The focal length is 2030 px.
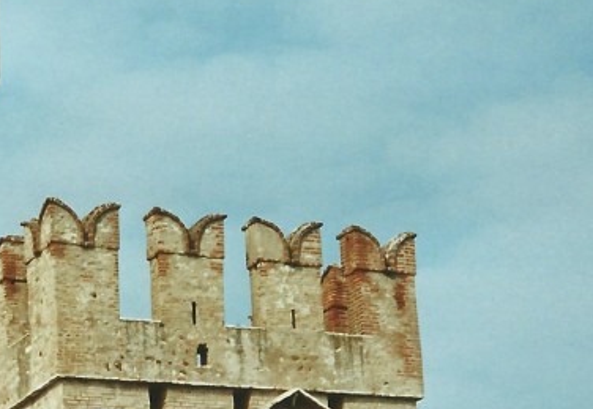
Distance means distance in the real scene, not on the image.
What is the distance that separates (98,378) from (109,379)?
5.1 inches

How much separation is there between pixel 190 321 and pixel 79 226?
166cm

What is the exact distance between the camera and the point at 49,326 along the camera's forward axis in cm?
2240

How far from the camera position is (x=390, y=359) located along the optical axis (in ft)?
79.2

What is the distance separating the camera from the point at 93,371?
22263 millimetres

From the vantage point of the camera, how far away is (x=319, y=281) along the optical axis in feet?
79.1

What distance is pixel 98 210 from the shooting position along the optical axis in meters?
23.1

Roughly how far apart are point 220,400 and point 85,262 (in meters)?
2.19

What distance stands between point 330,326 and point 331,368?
657 mm

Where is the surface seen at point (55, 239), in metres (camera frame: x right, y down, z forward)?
(-2.69, 0.39, 22.68)

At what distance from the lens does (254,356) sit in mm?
23391

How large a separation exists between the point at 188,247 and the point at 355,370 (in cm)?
247

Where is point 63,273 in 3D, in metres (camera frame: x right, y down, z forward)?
(-2.59, 0.77, 22.56)

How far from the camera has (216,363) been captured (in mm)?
23100

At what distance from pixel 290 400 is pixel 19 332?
3.24 metres

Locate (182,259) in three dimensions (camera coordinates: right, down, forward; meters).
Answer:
(-1.31, 0.63, 23.35)

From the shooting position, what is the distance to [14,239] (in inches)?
949

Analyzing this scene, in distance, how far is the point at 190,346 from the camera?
2298 cm
